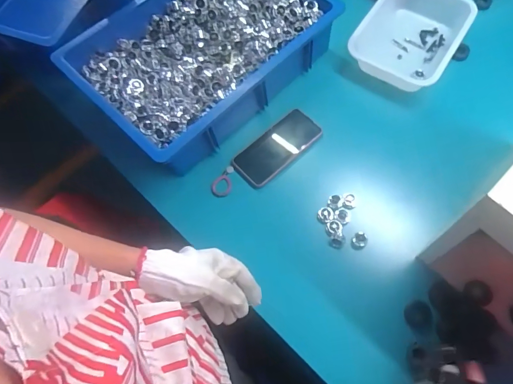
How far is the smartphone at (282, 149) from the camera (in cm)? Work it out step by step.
Edge pixels: (242, 178), (313, 121)
True size parallel to the image plane ~ 16.9 cm
Size in the image = sqrt((313 - 242)**2 + (178 - 121)**2) = 91 px
Focal length ~ 370 px
Distance from the camera = focal length * true size / size in the image = 370 * 16.9 / 91 = 68.7 cm
